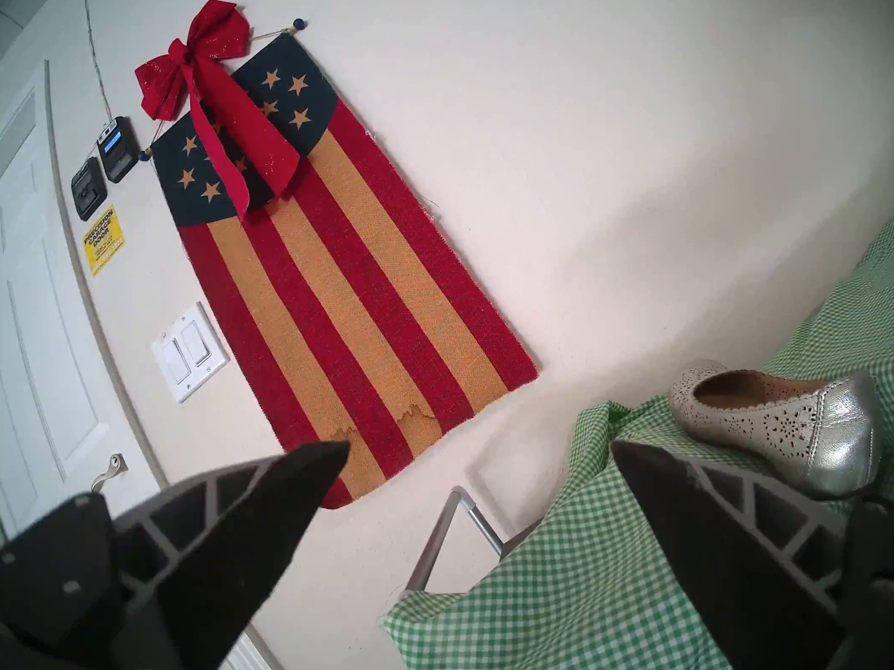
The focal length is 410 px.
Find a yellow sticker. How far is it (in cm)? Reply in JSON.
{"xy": [102, 239], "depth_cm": 64.1}
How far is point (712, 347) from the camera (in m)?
0.495
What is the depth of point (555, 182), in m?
0.541
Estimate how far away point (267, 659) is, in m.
0.519
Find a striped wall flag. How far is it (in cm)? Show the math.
Position in the image: (365, 338)
Opposite edges: (225, 336), (416, 200)
Apparent size = √((416 - 225)² + (336 - 200)²) = 234 px
Real size ≈ 33.6 cm
Distance from the camera = focal length × real size / apparent size = 410 × 33.6 / 234 = 58.9 cm
